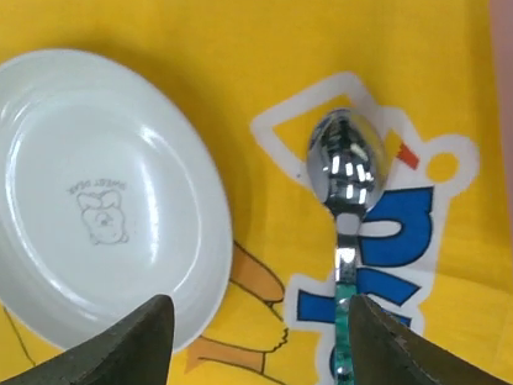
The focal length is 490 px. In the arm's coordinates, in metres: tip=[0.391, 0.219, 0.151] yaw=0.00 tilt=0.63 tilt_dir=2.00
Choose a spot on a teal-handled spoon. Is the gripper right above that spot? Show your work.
Teal-handled spoon: at (337, 357)
Where the gripper would land: (329, 210)
Gap right in the image ~ 0.007 m
Gap up in the image ~ -0.093 m
Image right, in the arm's axes = (cos(yaw), sin(yaw)) = (cos(0.00), sin(0.00)) = (1.000, 0.000)
Image up, in the arm's axes = (-sin(yaw), cos(yaw)) = (0.000, 1.000)
Move = gap right * image right + gap up * image up = 0.007 * (1.000, 0.000) + (-0.093) * (0.000, 1.000) = (0.007, -0.093) m
Goal = tip + move = (0.391, 0.219) + (0.007, -0.093) = (0.398, 0.126) m
Length of the move = sqrt(0.007**2 + (-0.093)**2) = 0.093 m
Lined up (within 0.02 m)? 0.093 >= 0.02, so no
